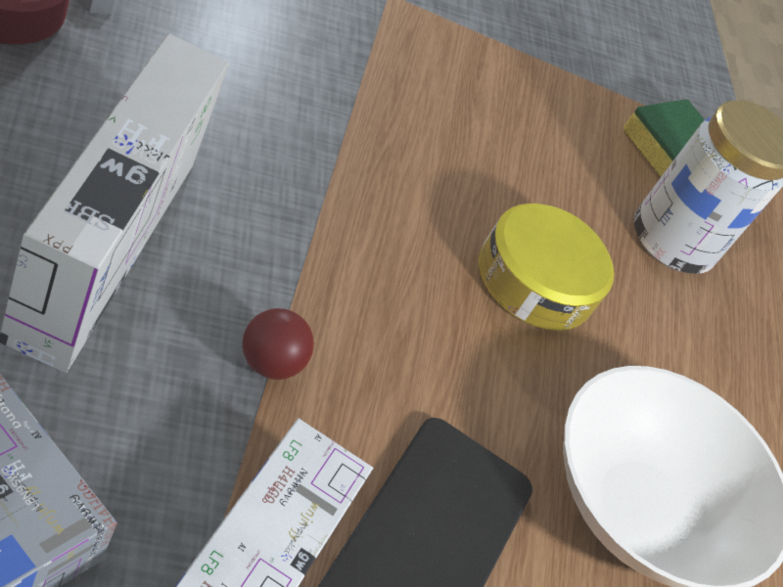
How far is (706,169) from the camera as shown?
841 mm

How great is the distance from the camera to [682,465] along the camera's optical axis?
2.552 feet

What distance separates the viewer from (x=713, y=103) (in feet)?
3.482

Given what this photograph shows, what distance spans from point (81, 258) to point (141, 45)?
0.288 meters

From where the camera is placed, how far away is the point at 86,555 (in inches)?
23.05

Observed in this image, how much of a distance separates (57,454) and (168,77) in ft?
0.748

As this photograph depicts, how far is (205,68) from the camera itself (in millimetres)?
719

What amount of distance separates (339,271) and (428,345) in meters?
0.072

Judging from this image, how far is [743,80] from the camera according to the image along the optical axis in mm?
2299

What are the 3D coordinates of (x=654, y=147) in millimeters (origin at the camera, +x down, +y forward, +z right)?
(-112, 964, 200)

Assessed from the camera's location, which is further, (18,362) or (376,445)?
(376,445)

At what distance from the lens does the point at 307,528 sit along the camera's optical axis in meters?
0.618

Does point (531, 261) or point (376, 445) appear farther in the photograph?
point (531, 261)

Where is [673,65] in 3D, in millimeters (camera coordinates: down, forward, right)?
(-194, 1076, 240)

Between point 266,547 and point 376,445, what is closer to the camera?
point 266,547

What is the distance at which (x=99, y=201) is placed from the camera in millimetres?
630

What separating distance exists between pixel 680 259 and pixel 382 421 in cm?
28.3
